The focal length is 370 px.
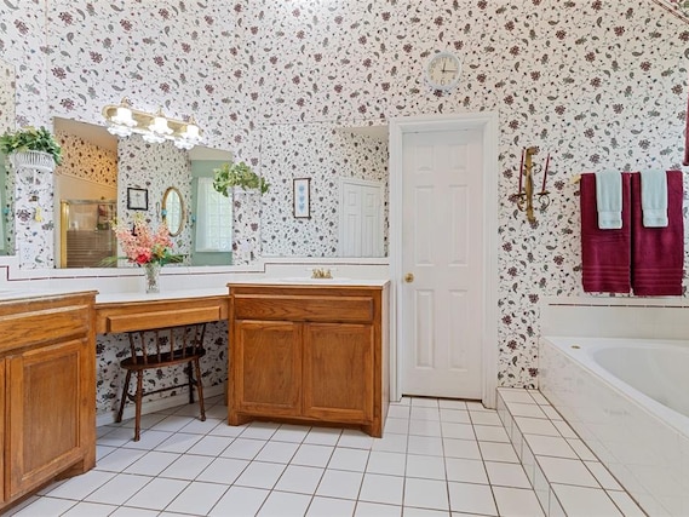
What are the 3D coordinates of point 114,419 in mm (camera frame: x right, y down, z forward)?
(-1478, 1041, 2460)

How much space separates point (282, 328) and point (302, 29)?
2.28 metres

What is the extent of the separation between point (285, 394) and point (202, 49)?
8.29 feet

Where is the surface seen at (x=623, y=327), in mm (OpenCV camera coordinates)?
(1833, 454, 2347)

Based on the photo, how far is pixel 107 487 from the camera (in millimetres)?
1801

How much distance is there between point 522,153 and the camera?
2514mm

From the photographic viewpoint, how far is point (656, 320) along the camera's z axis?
2297mm

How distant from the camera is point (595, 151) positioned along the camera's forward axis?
2405mm

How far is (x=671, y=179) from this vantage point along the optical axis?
7.12ft

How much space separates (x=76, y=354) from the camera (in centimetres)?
188

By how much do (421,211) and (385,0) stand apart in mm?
1562

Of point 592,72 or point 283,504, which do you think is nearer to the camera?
point 283,504

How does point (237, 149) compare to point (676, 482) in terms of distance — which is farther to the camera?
point (237, 149)

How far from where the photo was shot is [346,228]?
9.36 feet

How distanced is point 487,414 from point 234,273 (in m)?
2.10

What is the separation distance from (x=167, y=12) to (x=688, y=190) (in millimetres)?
3666

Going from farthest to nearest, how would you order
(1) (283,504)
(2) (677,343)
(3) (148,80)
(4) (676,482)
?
(3) (148,80) > (2) (677,343) > (1) (283,504) > (4) (676,482)

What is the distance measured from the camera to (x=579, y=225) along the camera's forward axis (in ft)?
7.98

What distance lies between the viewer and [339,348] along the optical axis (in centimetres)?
225

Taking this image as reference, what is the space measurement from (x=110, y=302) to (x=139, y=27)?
6.05ft

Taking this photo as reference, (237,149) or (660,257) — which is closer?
(660,257)

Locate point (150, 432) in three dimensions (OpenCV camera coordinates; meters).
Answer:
(-1.18, 1.07, 2.33)

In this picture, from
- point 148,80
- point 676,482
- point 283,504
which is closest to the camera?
point 676,482
